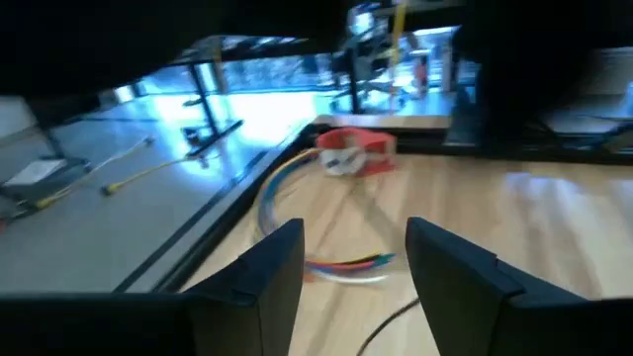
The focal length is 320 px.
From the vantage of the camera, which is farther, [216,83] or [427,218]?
[216,83]

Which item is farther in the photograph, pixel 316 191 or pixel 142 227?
pixel 142 227

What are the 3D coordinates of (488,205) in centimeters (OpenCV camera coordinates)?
(23.5, 3.4, 44.3)

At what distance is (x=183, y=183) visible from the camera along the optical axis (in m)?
2.414

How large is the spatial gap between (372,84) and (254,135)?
118.5cm

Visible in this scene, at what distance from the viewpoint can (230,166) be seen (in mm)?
2558

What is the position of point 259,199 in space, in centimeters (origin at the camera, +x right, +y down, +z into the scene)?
(-9.7, 3.0, 51.8)

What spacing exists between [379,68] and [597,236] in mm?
2638

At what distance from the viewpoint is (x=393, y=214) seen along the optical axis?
0.459m

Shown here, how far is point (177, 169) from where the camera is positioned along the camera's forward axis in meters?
2.628

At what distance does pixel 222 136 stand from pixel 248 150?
503 mm

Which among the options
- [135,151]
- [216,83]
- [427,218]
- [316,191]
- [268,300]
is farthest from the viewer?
[216,83]

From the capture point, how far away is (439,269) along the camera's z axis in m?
0.078

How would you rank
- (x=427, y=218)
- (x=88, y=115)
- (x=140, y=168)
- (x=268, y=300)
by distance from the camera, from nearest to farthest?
(x=268, y=300) < (x=427, y=218) < (x=140, y=168) < (x=88, y=115)

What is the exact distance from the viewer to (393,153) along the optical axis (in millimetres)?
601

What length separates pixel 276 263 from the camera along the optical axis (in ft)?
0.235

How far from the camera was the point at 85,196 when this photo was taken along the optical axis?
8.054 feet

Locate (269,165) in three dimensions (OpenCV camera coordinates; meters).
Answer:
(-0.093, -0.029, 0.597)

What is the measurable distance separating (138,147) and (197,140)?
0.683 meters

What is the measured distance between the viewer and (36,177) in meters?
2.529

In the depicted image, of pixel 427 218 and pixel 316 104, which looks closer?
pixel 427 218

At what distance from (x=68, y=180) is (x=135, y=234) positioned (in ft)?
4.190

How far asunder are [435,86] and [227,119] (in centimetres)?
211.4
